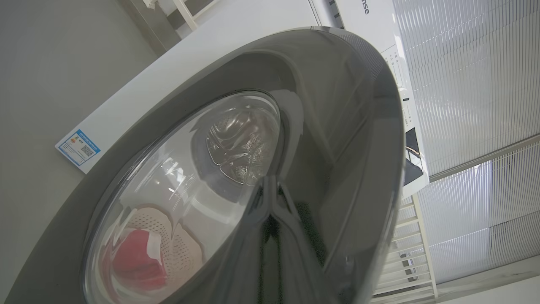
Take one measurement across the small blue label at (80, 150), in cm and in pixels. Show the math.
Actual size ≈ 6.8 cm
Edges: (68, 138), (89, 158)
Size in pixels = sqrt((89 - 68)^2 + (158 - 138)^2) = 29 px
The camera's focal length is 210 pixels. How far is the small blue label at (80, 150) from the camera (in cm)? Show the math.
Distance from the camera = focal length * actual size / size in pixels = 210 * 6.8 / 29 = 49.2 cm
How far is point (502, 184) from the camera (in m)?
1.802
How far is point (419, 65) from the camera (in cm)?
143.5
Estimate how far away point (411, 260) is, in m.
2.266
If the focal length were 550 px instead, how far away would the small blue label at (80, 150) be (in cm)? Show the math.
Distance from the camera = focal length * actual size / size in pixels = 550 * 6.8 / 29 = 129.0 cm
